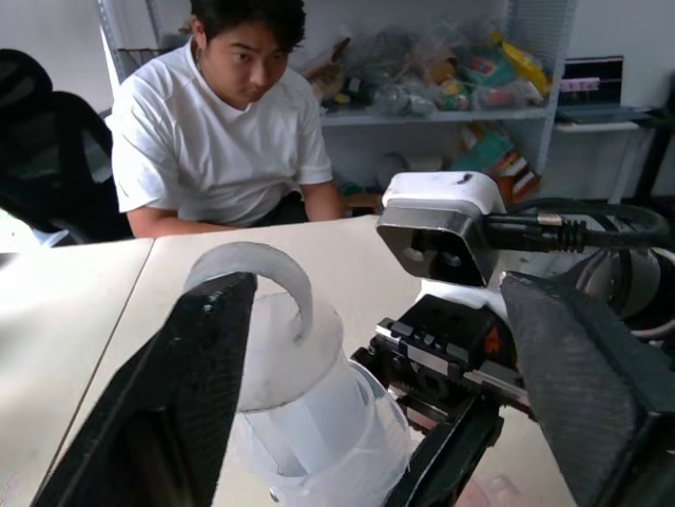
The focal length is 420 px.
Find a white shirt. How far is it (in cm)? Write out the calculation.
Pixel: (197, 157)
Endpoints: (112, 122), (324, 148)
Size in the image = √((324 - 112)² + (148 - 122)²) = 214 px
Real size ≈ 46.4 cm
Distance from the camera = focal length · real size / size in the image = 420 · 46.4 / 214 = 91.1 cm
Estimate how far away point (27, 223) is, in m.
0.870
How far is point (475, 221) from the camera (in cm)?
15.0
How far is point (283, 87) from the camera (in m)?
0.917
